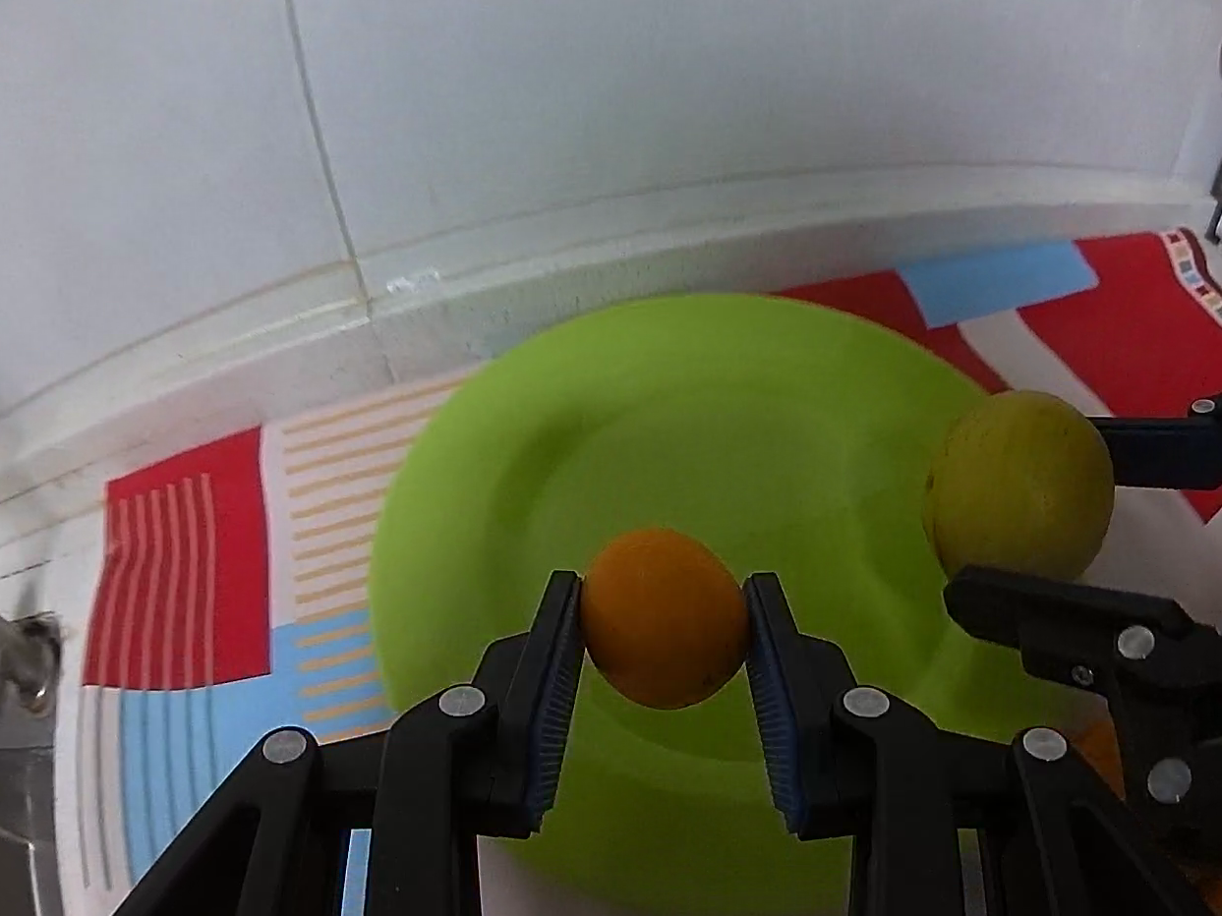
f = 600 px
Set the gripper width for the small orange fruit at (667, 630): how wide is it? (Unit: centimetres) Roughly is fine.
3 cm
Could you figure out which of the green plate and the small green fruit at (1021, 480) is farther away?
The green plate
